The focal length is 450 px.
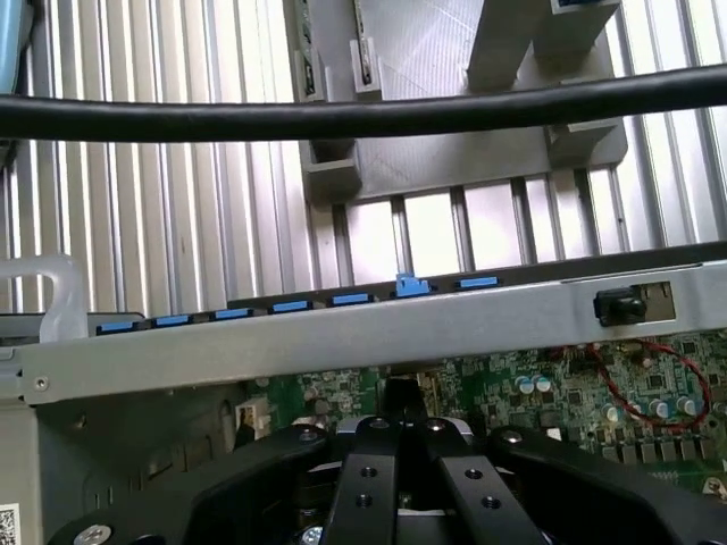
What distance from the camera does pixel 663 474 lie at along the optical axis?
24.5cm

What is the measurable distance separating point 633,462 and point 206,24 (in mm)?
396

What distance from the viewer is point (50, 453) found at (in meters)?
0.135

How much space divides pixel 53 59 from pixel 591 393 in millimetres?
434

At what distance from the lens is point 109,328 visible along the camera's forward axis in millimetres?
148

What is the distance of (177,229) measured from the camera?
0.308 m

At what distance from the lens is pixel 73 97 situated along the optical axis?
32.5cm

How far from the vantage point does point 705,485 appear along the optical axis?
0.243 meters

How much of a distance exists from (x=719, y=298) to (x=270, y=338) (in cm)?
11.6

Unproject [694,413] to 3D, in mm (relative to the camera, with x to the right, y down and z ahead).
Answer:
(185, 76, 246)

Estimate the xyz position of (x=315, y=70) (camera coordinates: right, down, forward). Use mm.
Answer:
(-30, -129, 278)

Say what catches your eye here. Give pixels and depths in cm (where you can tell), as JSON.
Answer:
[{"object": "black cable", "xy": [340, 114]}, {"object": "motherboard", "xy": [544, 392], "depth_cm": 25.7}, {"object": "case wall", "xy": [340, 334], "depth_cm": 12.0}]

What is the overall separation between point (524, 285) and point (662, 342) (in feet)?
0.626

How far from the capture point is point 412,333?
0.388ft

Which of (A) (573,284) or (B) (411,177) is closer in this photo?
(A) (573,284)

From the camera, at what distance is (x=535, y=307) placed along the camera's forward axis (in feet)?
0.380

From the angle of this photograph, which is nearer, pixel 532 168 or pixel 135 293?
pixel 532 168

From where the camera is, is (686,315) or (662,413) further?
(662,413)
